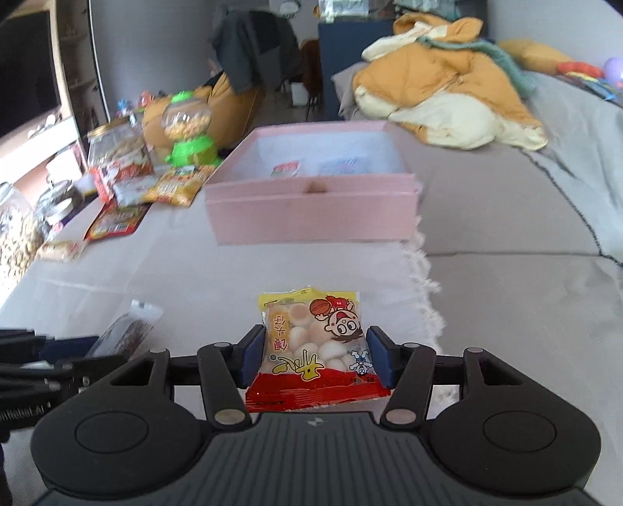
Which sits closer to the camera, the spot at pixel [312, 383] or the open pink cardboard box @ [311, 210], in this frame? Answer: the spot at pixel [312, 383]
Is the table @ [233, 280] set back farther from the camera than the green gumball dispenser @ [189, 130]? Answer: no
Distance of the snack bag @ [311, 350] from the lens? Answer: Somewhere near 12.0cm.
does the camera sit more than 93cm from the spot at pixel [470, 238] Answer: no
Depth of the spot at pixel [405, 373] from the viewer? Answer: Roughly 7.4cm.
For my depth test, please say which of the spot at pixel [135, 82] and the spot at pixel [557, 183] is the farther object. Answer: The spot at pixel [135, 82].
